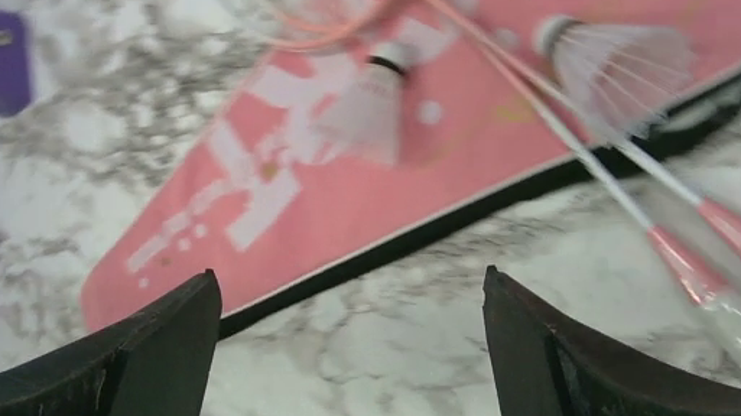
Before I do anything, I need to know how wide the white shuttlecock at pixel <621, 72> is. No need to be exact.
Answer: Approx. 64 millimetres
